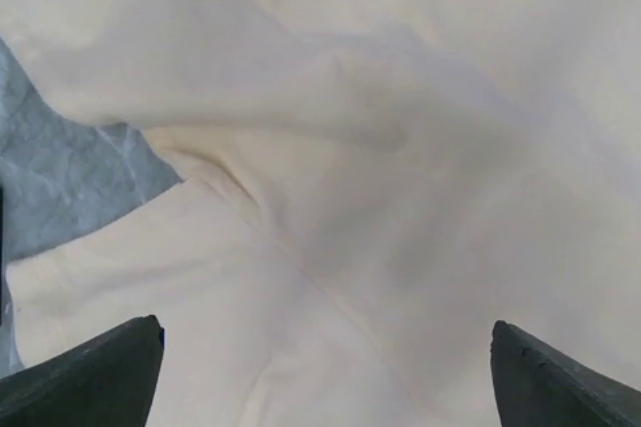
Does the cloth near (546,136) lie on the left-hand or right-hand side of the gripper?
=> Hmm, right.
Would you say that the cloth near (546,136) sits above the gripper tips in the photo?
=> Yes.
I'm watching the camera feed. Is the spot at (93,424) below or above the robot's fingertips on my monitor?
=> In the photo, the spot at (93,424) is below the robot's fingertips.
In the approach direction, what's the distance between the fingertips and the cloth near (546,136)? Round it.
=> The cloth near (546,136): 12 centimeters.
